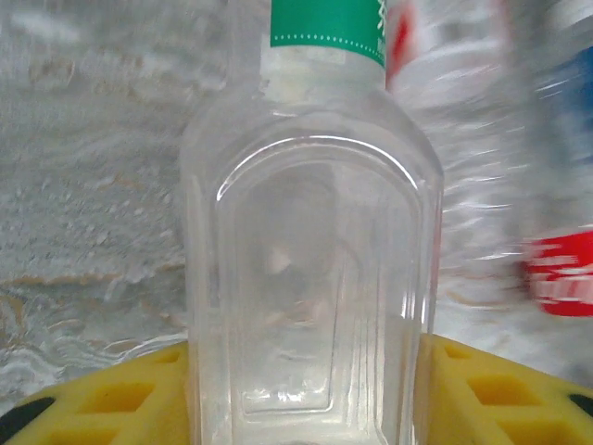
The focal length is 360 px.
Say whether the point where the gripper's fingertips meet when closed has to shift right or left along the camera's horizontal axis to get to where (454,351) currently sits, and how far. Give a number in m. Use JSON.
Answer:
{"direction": "right", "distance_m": 0.033}

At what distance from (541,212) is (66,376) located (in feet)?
1.001

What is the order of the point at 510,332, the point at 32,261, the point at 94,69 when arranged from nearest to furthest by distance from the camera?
the point at 32,261
the point at 94,69
the point at 510,332

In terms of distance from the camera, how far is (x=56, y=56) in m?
0.194

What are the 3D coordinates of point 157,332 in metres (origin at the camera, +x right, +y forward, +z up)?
(-0.074, 0.186, -0.056)

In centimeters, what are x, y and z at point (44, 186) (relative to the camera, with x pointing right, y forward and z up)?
(-13.1, 18.3, 1.8)

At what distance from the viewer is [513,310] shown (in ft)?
0.781

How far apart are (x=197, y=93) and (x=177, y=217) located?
0.241 ft

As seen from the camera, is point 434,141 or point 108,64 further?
point 434,141

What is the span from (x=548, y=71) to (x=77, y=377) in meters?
0.337

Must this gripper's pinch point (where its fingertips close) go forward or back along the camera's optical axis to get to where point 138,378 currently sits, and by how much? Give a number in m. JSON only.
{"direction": "back", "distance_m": 0.022}

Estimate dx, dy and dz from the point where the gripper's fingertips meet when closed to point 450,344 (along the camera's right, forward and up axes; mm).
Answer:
(33, -9, 7)

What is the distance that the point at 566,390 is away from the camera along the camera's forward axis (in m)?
0.063

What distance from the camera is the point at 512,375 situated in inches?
2.72

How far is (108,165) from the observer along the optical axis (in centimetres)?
19.2

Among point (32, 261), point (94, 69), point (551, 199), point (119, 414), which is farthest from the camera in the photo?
point (551, 199)

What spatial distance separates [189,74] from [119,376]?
0.183 metres

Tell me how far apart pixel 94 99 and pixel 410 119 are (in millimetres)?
189

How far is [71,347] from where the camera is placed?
176 millimetres

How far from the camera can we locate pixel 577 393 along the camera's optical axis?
6.2cm

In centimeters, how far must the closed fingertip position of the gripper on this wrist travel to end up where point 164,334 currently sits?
12.0

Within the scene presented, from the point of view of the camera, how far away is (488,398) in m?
0.069

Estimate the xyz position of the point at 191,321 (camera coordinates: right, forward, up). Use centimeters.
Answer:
(-5.8, 19.0, -5.1)

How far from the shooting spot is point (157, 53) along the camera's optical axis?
0.207 m

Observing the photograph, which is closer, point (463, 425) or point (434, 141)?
point (463, 425)

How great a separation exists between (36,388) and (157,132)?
140 millimetres

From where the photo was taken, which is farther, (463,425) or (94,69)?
(94,69)
